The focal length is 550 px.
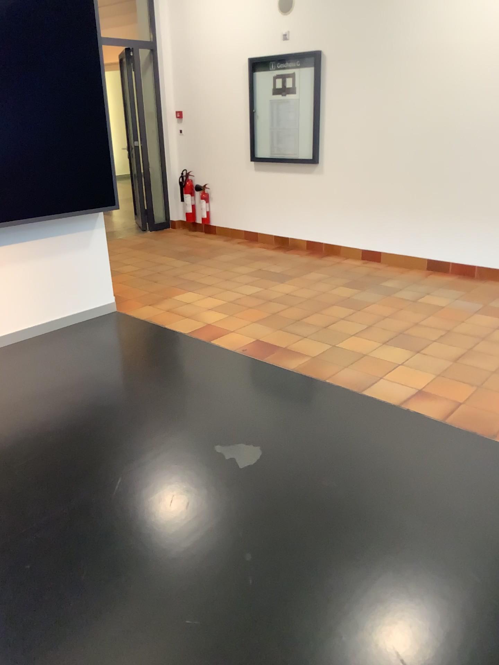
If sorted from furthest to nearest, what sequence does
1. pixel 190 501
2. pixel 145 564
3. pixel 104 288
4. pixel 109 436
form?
pixel 104 288, pixel 109 436, pixel 190 501, pixel 145 564

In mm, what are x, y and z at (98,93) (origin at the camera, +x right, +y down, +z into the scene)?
(-1034, -1602, 3807)

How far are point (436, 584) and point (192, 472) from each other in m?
1.11

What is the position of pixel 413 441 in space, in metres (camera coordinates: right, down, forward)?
(0.81, 0.57, 2.70)

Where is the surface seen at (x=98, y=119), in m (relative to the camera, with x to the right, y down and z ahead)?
(-1.05, -1.44, 3.87)

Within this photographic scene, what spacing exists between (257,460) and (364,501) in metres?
0.54

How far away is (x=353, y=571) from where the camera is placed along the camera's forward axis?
6.36 feet

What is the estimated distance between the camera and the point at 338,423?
2881mm

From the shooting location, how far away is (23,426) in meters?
2.90

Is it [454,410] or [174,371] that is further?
[174,371]

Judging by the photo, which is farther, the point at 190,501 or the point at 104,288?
the point at 104,288

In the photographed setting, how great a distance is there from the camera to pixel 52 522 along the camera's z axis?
2207 millimetres

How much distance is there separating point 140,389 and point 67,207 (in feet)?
4.75

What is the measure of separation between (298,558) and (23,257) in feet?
9.57

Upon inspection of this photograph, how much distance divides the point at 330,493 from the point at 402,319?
223 centimetres

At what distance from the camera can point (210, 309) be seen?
180 inches

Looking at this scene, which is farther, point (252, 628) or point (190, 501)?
point (190, 501)

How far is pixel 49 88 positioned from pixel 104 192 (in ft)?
2.53

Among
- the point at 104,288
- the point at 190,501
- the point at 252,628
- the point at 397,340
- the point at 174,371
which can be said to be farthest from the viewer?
the point at 104,288

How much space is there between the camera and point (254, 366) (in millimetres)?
3559

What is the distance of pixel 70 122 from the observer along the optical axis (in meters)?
3.73

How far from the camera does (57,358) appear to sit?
12.2 ft

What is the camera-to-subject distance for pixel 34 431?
9.34 ft
